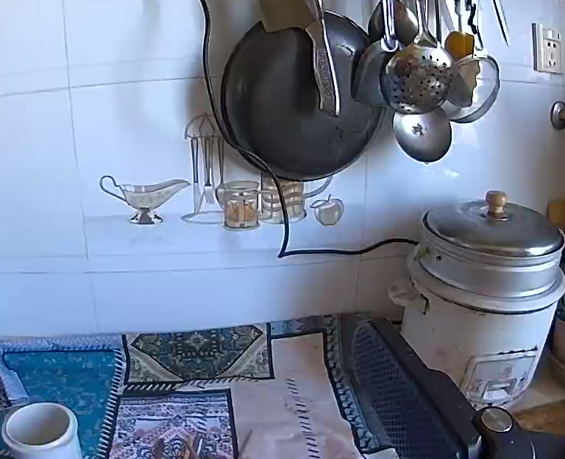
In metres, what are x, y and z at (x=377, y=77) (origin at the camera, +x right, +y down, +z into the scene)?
(0.136, -0.199, 0.584)

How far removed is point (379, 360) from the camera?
11.0cm

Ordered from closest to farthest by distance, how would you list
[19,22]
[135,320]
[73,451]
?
[73,451], [19,22], [135,320]

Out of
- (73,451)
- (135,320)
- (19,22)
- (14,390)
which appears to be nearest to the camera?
(73,451)

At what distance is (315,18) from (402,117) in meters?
0.195

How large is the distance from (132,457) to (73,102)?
0.512 meters

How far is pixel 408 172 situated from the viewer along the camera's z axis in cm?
72.3

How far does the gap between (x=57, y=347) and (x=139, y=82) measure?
465mm

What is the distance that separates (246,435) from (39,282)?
0.413 m

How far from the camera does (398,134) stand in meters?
0.628

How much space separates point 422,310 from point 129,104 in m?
0.509

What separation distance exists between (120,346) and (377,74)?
58.3 cm

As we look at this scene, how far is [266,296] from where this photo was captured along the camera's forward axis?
0.747m

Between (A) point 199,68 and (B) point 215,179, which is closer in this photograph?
(A) point 199,68

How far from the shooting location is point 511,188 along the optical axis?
77.8 cm

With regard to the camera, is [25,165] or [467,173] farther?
[467,173]

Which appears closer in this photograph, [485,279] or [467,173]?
[485,279]

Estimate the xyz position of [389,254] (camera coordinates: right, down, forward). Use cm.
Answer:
(18.5, 4.4, 76.6)

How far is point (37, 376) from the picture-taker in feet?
2.157

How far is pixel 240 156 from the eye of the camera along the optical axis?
66.2 centimetres

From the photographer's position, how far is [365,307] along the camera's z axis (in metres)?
0.791

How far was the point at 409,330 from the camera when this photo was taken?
0.662 metres

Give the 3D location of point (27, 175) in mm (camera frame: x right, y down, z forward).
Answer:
(-383, -80, 607)
